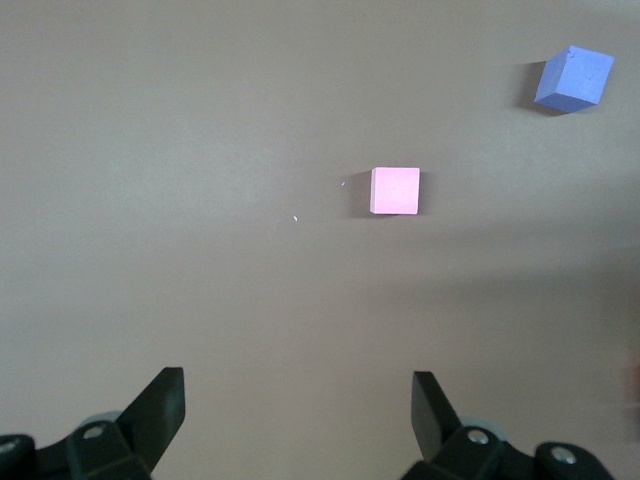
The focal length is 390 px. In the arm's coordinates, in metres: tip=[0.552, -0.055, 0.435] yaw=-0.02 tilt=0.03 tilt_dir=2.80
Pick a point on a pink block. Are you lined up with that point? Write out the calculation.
Pink block: at (394, 185)
Where the gripper would land: (326, 262)
Gap right in the image ~ 0.097 m
Gap up in the image ~ 0.112 m
Image right, in the arm's axes = (cos(yaw), sin(yaw)) = (cos(-0.02), sin(-0.02)) = (1.000, -0.020)
Image up, in the arm's axes = (-sin(yaw), cos(yaw)) = (0.020, 1.000)
Move = gap right * image right + gap up * image up = 0.097 * (1.000, -0.020) + 0.112 * (0.020, 1.000) = (0.099, 0.110) m
New position = tip + move = (0.552, -0.055) + (0.099, 0.110) = (0.651, 0.055) m
Length of the move = sqrt(0.099**2 + 0.110**2) = 0.148 m
Lined up (within 0.02 m)? 0.148 >= 0.02, so no
